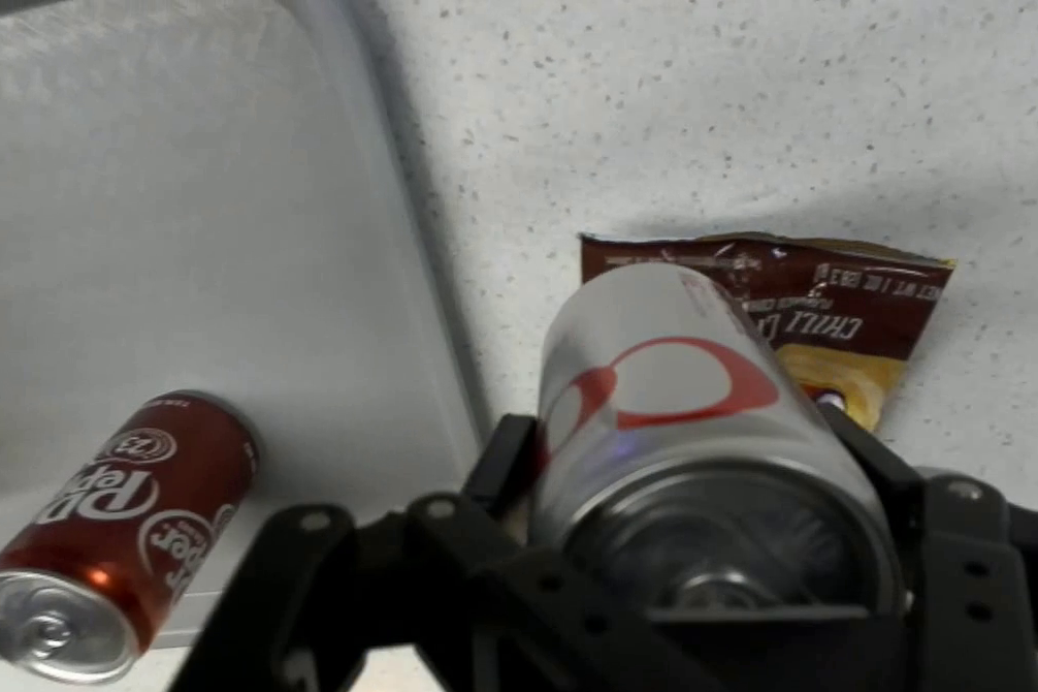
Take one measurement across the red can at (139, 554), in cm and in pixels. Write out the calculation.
Physical size ≈ 5.6 cm
Edge pixels: (65, 485), (181, 593)
Size in the image = √((181 - 65)² + (593 - 485)²) = 158 px
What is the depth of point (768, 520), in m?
0.121
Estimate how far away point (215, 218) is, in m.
0.281
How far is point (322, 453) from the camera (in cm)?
33.2
